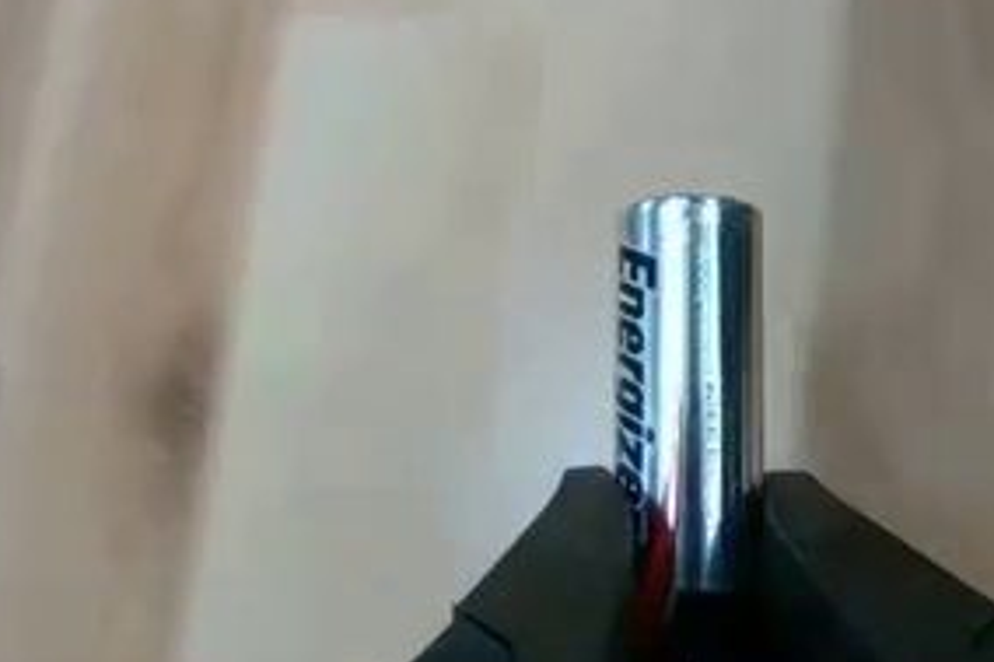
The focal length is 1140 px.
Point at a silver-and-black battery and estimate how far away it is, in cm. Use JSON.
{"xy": [687, 457], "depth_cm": 9.8}
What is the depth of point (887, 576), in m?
0.083
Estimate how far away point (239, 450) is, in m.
0.166
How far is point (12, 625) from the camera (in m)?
0.173
